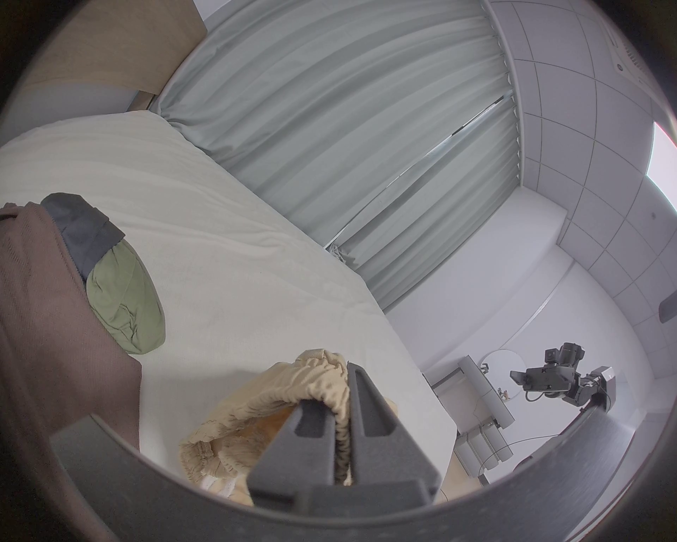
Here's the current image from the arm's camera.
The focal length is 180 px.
**Question:** More than 3000 millimeters between the camera and the surface at 494,292?
[1] No
[2] Yes
**Answer:** [1] No

**Question:** More than 470 millimeters between the camera and the surface at 400,160?
[1] Yes
[2] No
**Answer:** [1] Yes

**Question:** More than 500 millimeters between the camera and the surface at 280,113?
[1] Yes
[2] No
**Answer:** [1] Yes

**Question:** More than 3000 millimeters between the camera and the surface at 304,227?
[1] Yes
[2] No
**Answer:** [2] No

**Question:** More than 900 millimeters between the camera and the surface at 389,166?
[1] No
[2] Yes
**Answer:** [2] Yes

